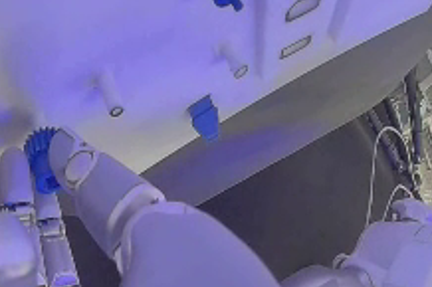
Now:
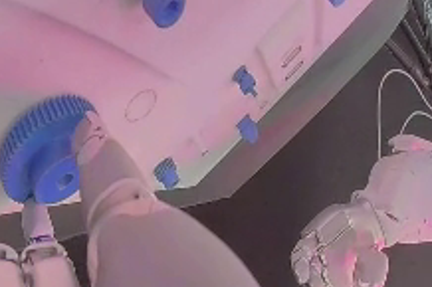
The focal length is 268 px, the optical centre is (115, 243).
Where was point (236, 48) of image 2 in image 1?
out of view
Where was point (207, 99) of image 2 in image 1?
out of view
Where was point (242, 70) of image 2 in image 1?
out of view
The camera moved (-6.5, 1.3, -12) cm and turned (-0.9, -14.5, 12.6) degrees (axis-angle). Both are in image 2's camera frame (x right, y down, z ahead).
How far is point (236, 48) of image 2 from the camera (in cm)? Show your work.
In image 1: out of view, so can't triangulate
Depth ≈ 15.9 cm
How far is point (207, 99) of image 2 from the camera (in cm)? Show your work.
In image 1: out of view, so can't triangulate
Depth ≈ 20.0 cm
